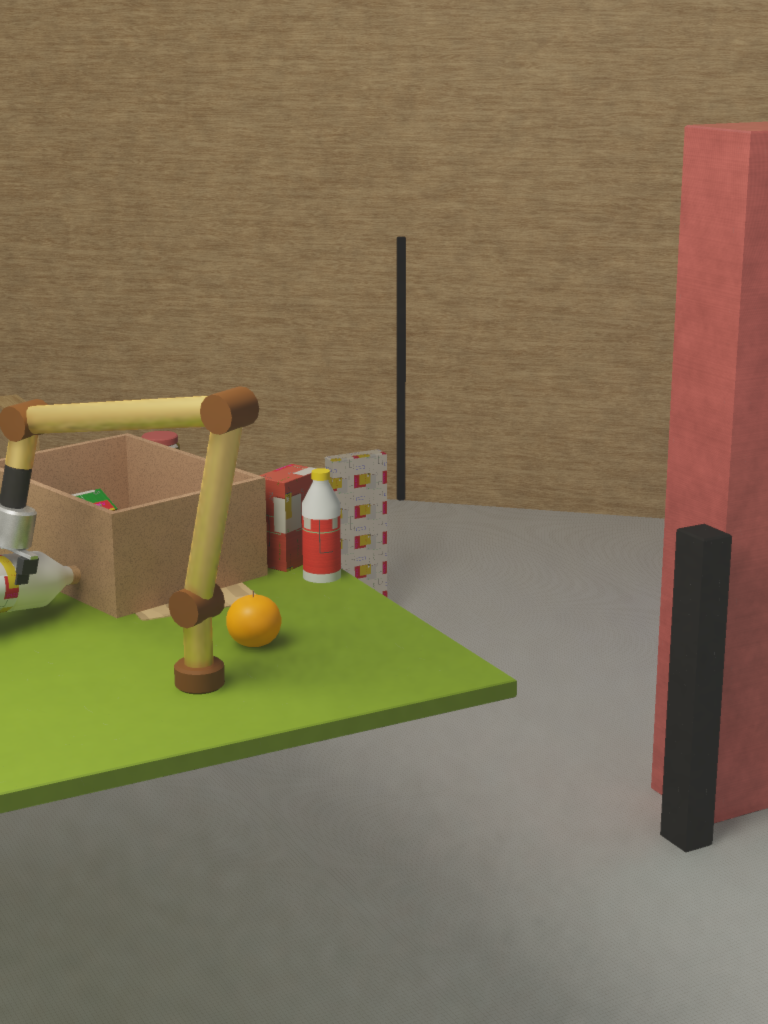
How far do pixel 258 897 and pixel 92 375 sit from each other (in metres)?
3.30

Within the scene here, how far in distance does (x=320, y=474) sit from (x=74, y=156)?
147.71 inches

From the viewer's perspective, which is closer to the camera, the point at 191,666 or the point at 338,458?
the point at 191,666

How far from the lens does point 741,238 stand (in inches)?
131.30

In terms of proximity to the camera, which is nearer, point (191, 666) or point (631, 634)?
point (191, 666)

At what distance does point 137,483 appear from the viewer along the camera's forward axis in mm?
2989

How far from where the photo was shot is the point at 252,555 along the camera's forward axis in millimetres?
2737

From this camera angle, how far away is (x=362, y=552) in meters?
4.81

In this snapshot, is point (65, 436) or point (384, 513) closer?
point (384, 513)

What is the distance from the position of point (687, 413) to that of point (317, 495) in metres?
1.17

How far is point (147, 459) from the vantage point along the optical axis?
2.95 metres

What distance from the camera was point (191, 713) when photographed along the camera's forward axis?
2235 mm

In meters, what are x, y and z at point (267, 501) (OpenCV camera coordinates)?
(-0.196, -0.018, 2.774)

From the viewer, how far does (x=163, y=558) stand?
261.2cm

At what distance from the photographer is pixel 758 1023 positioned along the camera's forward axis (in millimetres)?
3000

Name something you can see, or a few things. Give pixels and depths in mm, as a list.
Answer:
- bottle (321, 530): 2711 mm

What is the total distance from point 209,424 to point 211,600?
0.27m

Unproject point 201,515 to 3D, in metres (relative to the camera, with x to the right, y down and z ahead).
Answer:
(-0.245, 0.005, 2.217)
